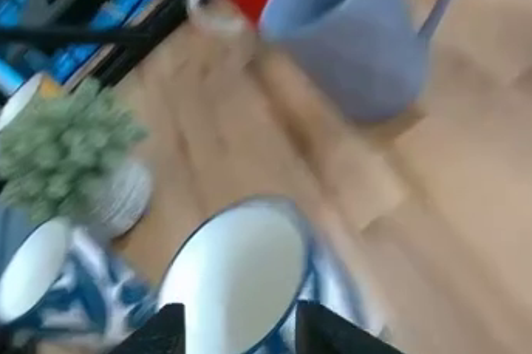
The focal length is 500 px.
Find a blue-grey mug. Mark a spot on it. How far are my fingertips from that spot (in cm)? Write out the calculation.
Where the fingertips would meet: pixel (242, 323), depth ≈ 10.9 cm
Blue-grey mug: pixel (336, 13), depth ≈ 29.2 cm
Ahead = object depth - fingertip depth = 29.2 - 10.9 = 18.3 cm
Right of the fingertips ≈ 7.3 cm
Down from the fingertips ≈ -15.0 cm
Total distance = √(ahead² + right² + down²) = √(18.3² + 7.3² + (-15.0)²) = 24.8 cm
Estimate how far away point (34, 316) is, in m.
0.330
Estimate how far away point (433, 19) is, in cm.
32.5
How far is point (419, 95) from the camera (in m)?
0.350
